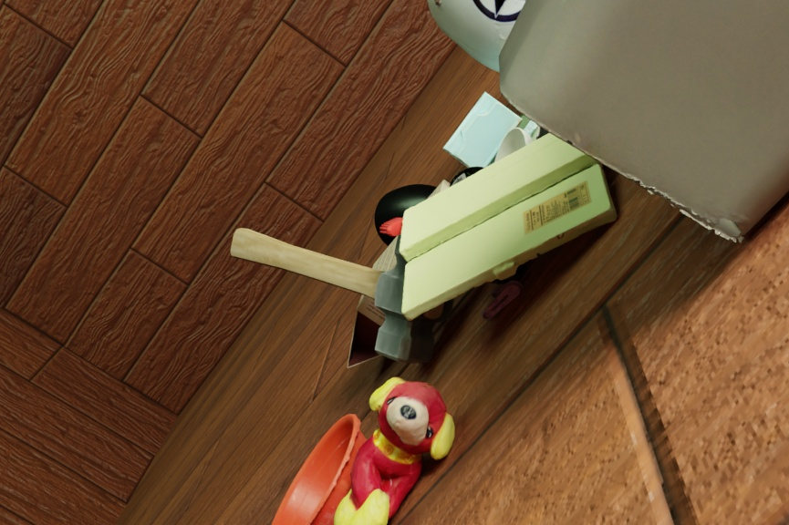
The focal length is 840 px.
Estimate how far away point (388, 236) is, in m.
0.87
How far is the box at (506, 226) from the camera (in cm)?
67.8
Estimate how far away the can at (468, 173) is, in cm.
75.4
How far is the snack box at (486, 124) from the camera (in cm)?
93.9
